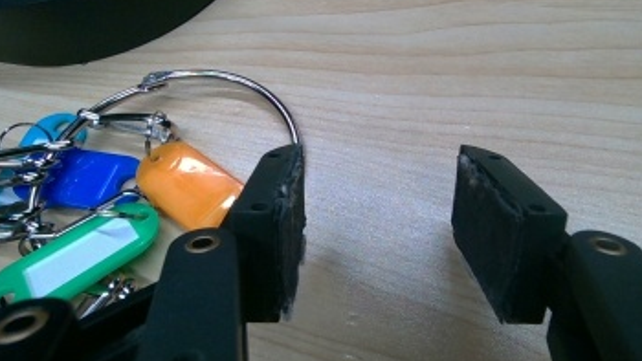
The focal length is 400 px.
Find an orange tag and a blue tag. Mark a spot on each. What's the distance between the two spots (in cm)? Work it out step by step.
Orange tag: pixel (189, 187), depth ≈ 12.7 cm
Blue tag: pixel (90, 175), depth ≈ 13.5 cm
Difference in the image plane ≈ 3.7 cm
Depth difference = 13.5 - 12.7 = 0.8 cm
Total distance = √(difference in the image plane² + depth difference²) = √(3.7² + 0.8²) = 3.8 cm
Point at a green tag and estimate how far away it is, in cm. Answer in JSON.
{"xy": [81, 257], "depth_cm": 11.1}
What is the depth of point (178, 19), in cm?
17.9
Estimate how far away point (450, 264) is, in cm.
11.0
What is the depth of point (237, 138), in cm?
14.2
